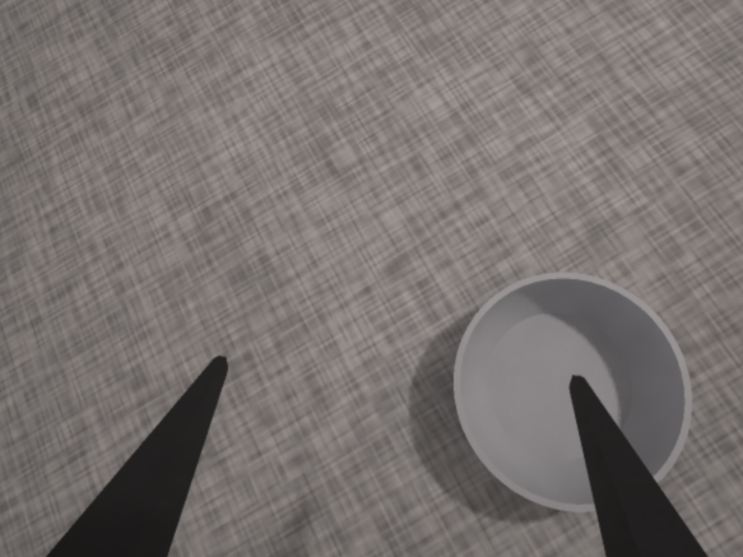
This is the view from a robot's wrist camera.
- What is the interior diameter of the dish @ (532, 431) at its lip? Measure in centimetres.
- 8.4 cm
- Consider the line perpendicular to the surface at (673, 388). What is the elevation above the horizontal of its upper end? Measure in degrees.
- 10 deg
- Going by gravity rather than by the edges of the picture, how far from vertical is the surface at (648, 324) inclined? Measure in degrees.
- 10 deg
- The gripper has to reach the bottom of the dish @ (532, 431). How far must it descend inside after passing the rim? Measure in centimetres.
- 2.8 cm
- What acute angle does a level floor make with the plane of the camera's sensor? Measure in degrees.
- 14 deg
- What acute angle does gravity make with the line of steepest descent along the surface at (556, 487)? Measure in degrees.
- 20 deg
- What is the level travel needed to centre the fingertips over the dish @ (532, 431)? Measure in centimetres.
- 5.3 cm
